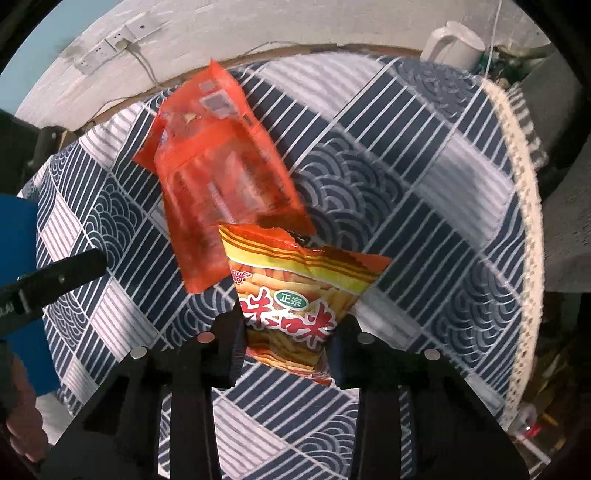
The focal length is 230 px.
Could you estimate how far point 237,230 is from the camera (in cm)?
10.4

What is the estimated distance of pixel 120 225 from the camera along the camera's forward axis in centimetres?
17.1

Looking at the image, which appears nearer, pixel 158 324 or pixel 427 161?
pixel 427 161

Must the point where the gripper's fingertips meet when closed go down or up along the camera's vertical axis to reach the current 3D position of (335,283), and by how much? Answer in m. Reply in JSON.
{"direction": "up", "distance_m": 0.019}

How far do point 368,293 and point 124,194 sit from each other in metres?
0.22

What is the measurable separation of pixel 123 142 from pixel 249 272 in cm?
18.8

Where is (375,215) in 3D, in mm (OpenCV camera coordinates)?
(61, -16, 147)

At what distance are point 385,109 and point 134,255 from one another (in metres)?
0.24

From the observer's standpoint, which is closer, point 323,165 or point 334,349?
point 334,349

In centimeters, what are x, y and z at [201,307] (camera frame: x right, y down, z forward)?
(-6.5, 5.2, 16.3)

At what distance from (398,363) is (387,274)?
8.5cm

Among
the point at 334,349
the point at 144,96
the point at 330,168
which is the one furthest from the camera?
the point at 144,96

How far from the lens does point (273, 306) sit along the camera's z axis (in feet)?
0.31

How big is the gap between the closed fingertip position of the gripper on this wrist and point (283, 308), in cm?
3.7

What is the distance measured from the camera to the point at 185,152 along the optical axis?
124 millimetres

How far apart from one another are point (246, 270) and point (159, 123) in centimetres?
12.6

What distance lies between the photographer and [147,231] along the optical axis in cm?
16.9

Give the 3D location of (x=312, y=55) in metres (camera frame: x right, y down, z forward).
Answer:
(0.021, -0.149, 0.141)

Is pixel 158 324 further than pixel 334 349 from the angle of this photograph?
Yes

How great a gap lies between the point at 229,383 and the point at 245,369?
0.10 metres

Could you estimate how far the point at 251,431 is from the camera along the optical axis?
14.2cm

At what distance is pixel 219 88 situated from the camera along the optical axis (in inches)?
5.05

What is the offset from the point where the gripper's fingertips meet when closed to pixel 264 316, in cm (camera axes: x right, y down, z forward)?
(-1.1, -0.3, -3.4)

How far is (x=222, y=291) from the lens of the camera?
161mm

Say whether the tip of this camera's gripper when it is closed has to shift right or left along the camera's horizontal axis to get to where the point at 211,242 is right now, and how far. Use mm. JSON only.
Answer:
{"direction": "left", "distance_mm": 49}

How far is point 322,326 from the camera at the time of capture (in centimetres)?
9.0

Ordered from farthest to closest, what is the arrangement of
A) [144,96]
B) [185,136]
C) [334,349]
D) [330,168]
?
[144,96] → [330,168] → [185,136] → [334,349]
